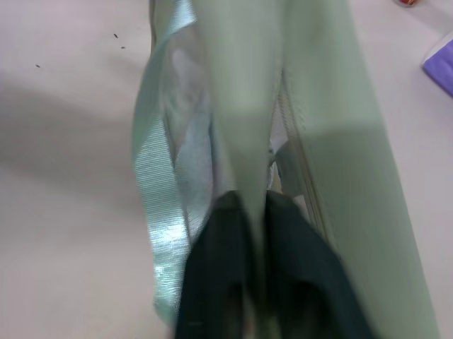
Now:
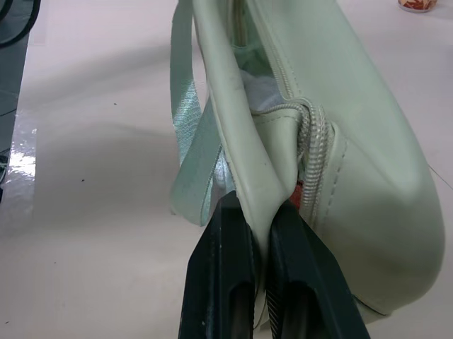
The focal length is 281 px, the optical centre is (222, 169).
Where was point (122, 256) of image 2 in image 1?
[60, 286]
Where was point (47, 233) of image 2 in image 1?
out of view
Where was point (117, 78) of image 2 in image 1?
[51, 32]
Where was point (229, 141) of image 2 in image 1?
moved
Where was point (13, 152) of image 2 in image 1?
out of view
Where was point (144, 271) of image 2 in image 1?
[85, 303]
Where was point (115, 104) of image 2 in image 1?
[49, 76]
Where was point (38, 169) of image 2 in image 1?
out of view
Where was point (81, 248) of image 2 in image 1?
[11, 275]
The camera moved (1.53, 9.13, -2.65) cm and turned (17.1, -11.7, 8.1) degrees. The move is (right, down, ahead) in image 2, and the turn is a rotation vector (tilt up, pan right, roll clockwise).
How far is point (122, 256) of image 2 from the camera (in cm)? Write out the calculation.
Match in image 1: (60, 286)
Lens distortion: small
With the camera's turn undone = (60, 286) rotated by (-17.1, 11.7, -8.1) degrees = (131, 406)
Disparity in y = 406 − 256 = 150 px
Pixels from centre = 406 − 169 = 237 px
Depth = (focal length × move down − pixels from centre × move ahead) / disparity = (281 × 9.13 − 237 × (-2.65)) / 150 = (2565.53 − (-628.05)) / 150 = 3193.58 / 150 = 21.3 cm
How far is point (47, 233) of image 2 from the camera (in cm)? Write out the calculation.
Match in image 1: out of view, so can't triangulate
Depth by eye ≈ 22.5 cm
